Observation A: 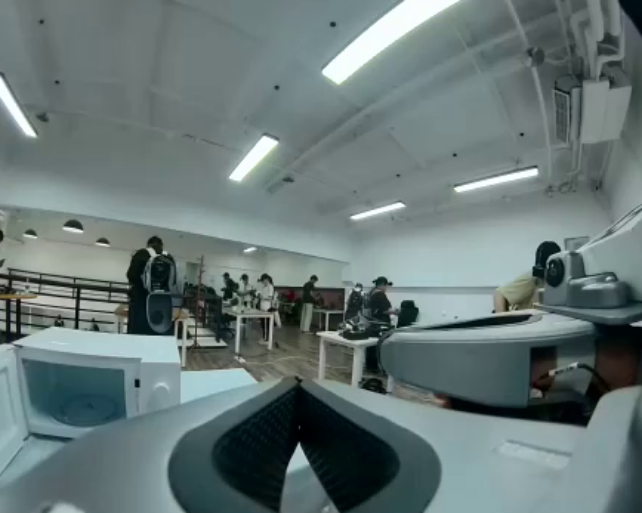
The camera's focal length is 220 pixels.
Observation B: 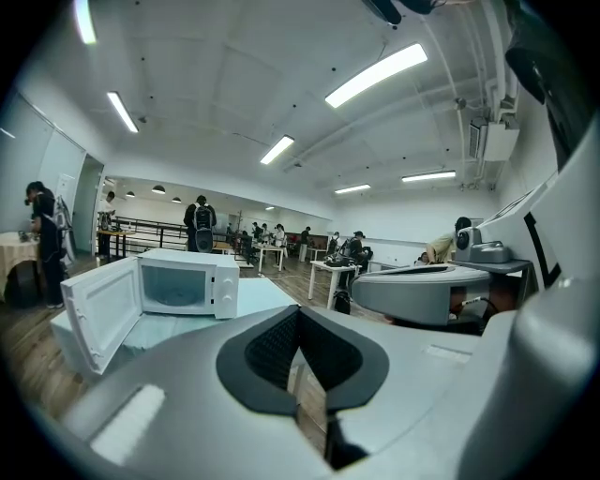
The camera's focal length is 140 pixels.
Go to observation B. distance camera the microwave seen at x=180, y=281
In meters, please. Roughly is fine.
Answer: 0.6
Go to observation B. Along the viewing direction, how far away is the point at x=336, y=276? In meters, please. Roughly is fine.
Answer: 2.2
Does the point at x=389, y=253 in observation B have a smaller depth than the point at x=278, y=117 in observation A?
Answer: No
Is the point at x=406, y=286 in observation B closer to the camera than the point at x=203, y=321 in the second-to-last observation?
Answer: Yes
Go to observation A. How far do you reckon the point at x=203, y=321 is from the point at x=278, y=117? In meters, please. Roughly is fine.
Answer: 4.2
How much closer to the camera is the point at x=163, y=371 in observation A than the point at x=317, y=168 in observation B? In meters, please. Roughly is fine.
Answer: 3.8
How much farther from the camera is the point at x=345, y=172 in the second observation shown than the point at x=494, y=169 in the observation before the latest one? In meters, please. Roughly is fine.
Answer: 0.8
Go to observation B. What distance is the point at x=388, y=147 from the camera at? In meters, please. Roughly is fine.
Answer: 2.6
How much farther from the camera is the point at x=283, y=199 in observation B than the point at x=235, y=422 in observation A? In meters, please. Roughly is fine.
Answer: 4.7
